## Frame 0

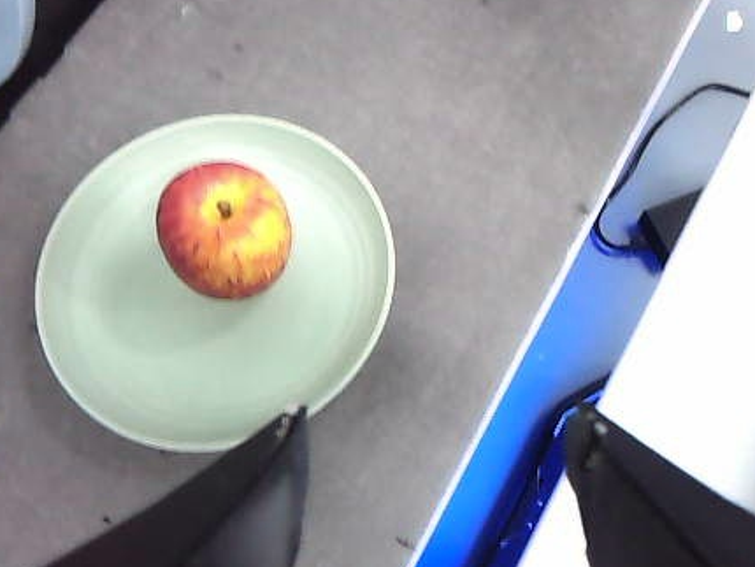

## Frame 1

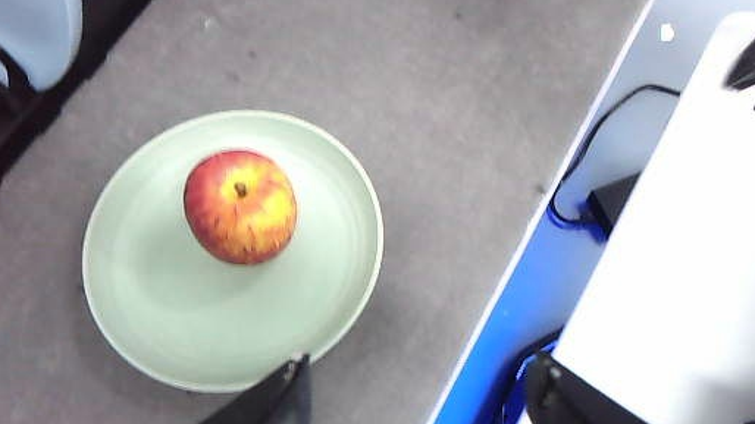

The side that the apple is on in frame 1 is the left.
